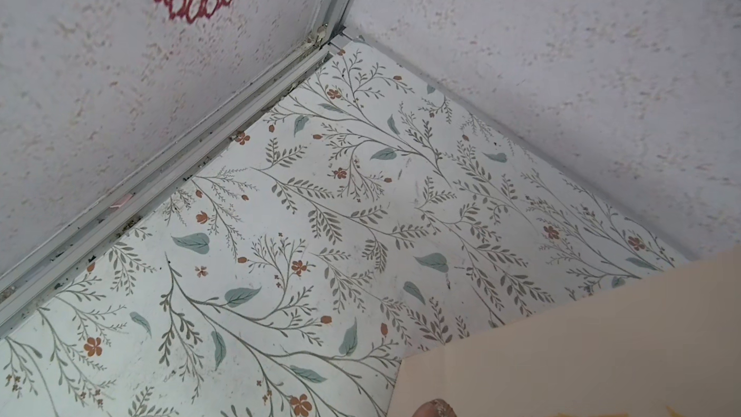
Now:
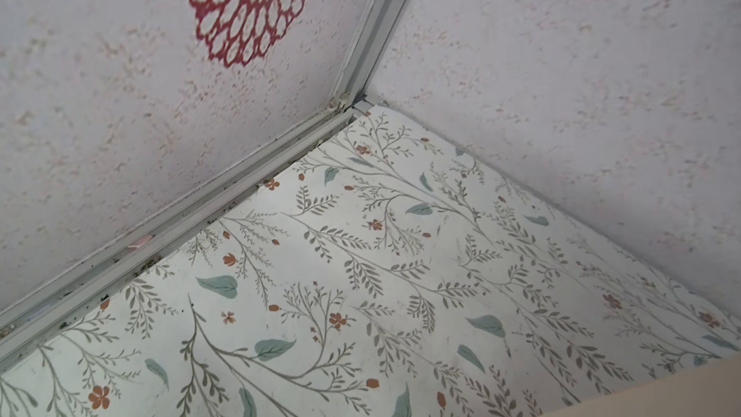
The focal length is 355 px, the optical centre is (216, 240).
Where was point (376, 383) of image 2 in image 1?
[329, 319]
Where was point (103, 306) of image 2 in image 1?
[89, 268]
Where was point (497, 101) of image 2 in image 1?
[471, 33]
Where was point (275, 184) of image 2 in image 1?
[245, 138]
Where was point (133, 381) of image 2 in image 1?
[121, 332]
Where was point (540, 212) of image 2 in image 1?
[500, 148]
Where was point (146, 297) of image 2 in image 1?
[128, 258]
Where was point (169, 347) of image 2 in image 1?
[150, 301]
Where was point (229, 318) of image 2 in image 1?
[202, 272]
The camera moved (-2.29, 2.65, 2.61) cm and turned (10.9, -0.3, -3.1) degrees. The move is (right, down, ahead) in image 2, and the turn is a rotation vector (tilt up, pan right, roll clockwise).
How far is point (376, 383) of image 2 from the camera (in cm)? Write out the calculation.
Match in image 1: (329, 319)
Lens distortion: small, but non-square pixels can throw off triangulation
Depth by eye ~ 25.4 cm
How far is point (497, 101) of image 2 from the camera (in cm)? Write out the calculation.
Match in image 1: (471, 33)
Lens distortion: small, but non-square pixels can throw off triangulation
Depth by eye ~ 42.4 cm
